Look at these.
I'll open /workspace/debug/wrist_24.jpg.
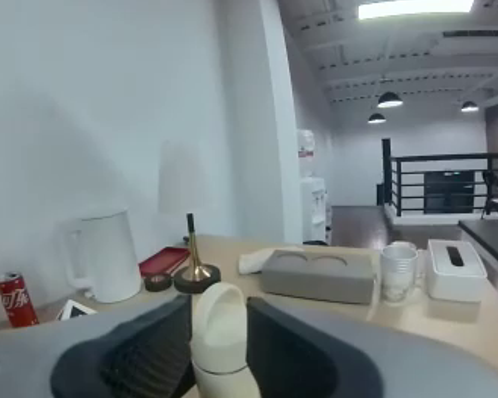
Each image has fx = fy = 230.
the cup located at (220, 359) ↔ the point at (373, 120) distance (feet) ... 18.0
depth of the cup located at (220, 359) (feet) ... 0.5
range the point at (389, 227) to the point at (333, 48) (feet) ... 9.7
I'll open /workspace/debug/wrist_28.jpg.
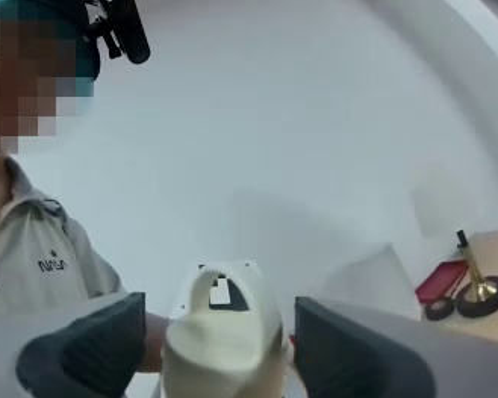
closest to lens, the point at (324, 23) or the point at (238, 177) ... point at (238, 177)
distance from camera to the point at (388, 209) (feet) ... 2.3
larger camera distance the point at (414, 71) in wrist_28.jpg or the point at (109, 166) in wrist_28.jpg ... point at (414, 71) in wrist_28.jpg
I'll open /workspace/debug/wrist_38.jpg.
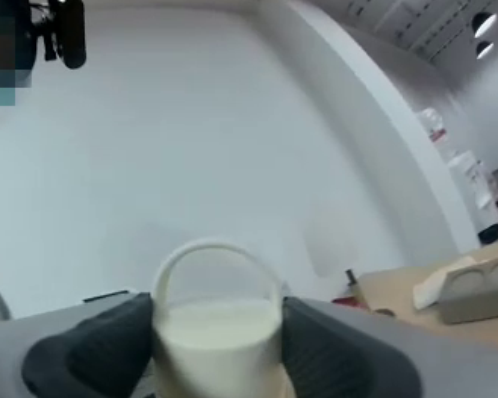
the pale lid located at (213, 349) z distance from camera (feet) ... 0.2
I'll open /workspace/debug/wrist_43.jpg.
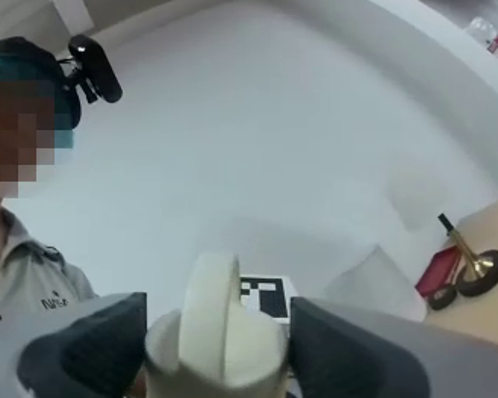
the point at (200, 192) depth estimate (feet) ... 2.4
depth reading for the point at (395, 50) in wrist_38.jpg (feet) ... 9.8
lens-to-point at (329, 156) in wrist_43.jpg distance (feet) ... 2.6
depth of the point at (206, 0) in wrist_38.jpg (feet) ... 3.9
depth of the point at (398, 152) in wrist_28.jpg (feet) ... 2.4
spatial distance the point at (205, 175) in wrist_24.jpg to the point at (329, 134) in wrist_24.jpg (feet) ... 16.2
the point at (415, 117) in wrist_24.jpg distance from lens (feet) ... 14.2
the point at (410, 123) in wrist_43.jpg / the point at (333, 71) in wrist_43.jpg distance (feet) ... 1.4
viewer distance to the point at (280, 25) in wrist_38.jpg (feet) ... 4.3
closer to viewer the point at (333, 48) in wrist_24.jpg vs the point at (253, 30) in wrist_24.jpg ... point at (253, 30) in wrist_24.jpg
